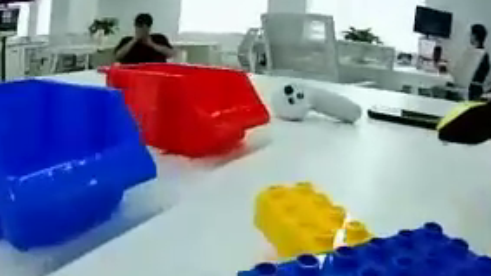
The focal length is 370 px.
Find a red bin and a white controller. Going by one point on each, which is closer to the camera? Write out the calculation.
Red bin: pixel (195, 111), depth: about 32.0 cm
White controller: pixel (290, 103), depth: about 53.0 cm
Depths: 32.0 < 53.0
Answer: red bin
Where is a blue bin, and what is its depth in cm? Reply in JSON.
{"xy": [44, 155], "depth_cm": 26.2}
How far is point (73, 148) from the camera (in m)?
0.249
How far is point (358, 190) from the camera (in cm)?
30.5
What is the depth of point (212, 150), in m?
0.353
